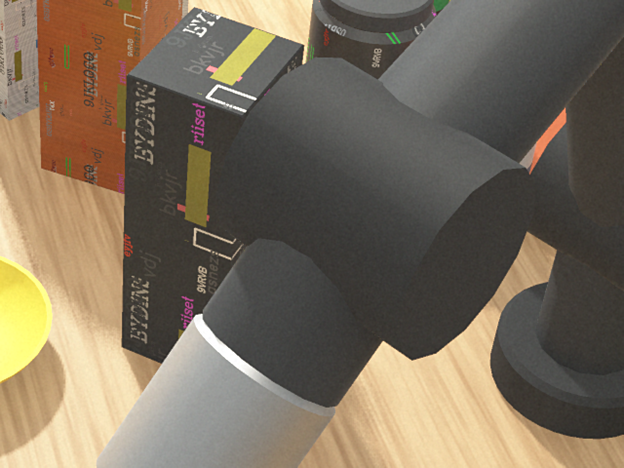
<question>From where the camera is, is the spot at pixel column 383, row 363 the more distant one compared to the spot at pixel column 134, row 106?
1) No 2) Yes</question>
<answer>2</answer>
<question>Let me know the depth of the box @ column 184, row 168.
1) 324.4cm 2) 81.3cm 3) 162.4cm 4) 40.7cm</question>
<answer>2</answer>
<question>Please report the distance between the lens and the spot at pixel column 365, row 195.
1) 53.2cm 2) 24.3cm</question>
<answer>1</answer>
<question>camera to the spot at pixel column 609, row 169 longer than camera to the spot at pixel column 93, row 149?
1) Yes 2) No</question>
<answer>2</answer>
